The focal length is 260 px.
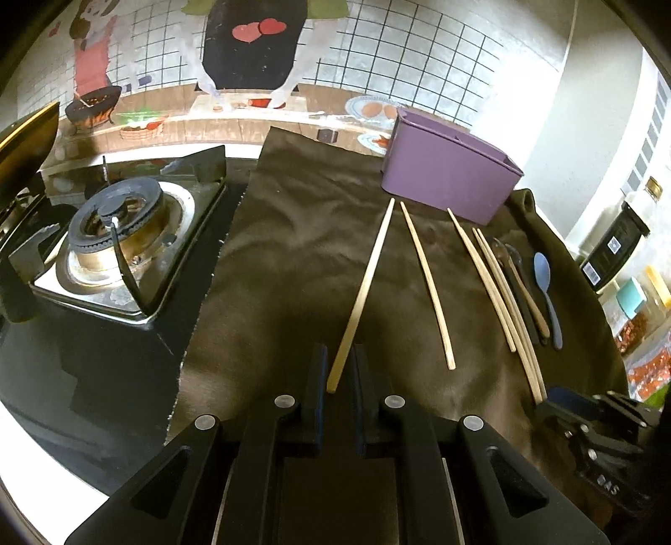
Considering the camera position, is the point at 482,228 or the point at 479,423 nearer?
the point at 479,423

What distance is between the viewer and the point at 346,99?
339 millimetres

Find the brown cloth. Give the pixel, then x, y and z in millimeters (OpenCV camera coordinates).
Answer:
(294,234), at (-38, -43, 228)

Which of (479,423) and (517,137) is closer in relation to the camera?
(479,423)

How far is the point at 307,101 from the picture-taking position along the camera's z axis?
1.115 ft

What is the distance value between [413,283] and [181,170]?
267 millimetres

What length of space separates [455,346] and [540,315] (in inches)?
5.51

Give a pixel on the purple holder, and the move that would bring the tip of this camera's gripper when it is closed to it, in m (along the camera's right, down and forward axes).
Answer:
(449, 184), offset (0.148, -0.164, 0.168)

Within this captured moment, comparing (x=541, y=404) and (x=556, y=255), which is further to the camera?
(x=556, y=255)

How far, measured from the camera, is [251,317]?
0.17 m

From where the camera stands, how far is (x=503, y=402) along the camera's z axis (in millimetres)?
158

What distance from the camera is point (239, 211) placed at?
23.4 centimetres

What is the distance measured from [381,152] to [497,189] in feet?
0.66

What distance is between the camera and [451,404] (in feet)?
0.51

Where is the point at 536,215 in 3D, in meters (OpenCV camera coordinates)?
(0.334, -0.113, 0.325)

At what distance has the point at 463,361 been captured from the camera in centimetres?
17.9

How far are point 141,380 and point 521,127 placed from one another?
63.7 cm

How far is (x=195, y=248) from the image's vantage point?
0.668 feet

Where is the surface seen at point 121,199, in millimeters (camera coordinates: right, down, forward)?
(-214, -83, 180)

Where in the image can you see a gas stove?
(122,239)
